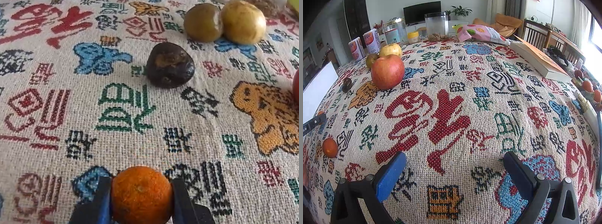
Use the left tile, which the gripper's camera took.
From where the picture was taken, the small orange tangerine located at (142, 199) is about 3.7 inches away.
The small orange tangerine located at (142, 199) and the green fruit located at (203, 22) sit about 8.7 inches from each other.
The green fruit located at (203, 22) lies at roughly 9.8 inches from the camera.
